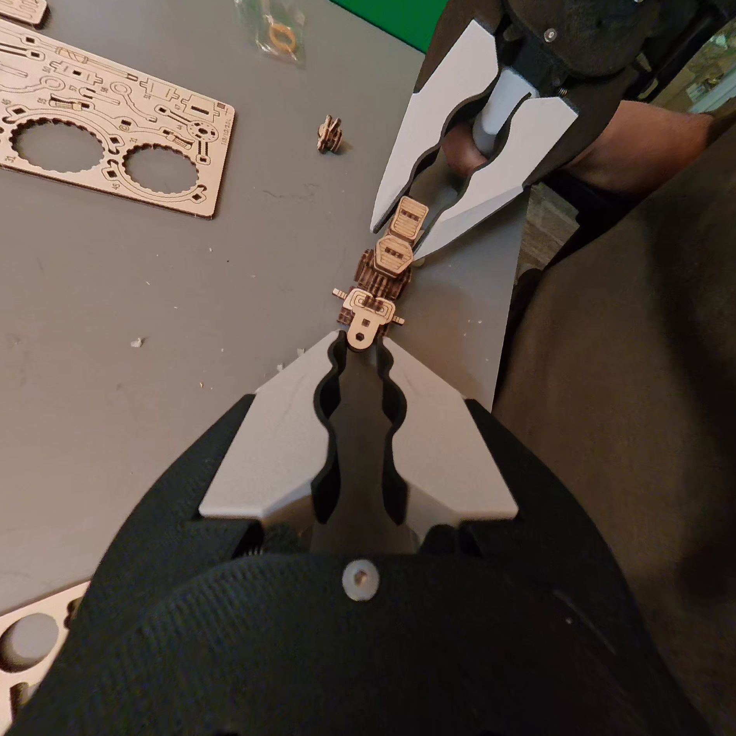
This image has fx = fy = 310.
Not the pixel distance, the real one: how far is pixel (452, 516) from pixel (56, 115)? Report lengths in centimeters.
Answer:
24.5
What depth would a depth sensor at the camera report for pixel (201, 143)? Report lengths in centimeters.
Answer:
17.8
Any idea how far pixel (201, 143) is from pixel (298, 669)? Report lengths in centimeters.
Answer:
23.3
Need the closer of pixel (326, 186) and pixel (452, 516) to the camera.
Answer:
pixel (452, 516)
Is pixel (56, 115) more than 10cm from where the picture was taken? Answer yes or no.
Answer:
Yes.
